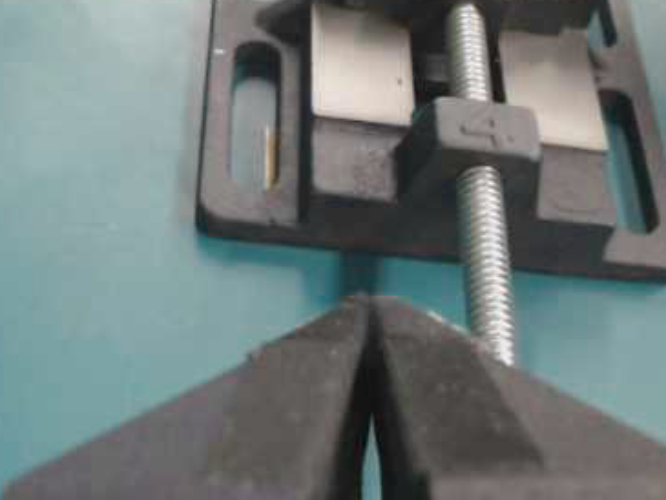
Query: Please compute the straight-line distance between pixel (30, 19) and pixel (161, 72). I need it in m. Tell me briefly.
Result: The distance of pixel (30, 19) from pixel (161, 72) is about 0.052 metres.
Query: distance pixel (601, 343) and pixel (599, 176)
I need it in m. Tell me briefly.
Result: A straight line from pixel (601, 343) to pixel (599, 176) would be 0.056 metres long.
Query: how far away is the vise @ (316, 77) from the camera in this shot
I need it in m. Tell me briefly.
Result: The z-distance from the camera to the vise @ (316, 77) is 0.383 metres.
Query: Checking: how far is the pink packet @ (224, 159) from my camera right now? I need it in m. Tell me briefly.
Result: There isn't a pink packet in this view.
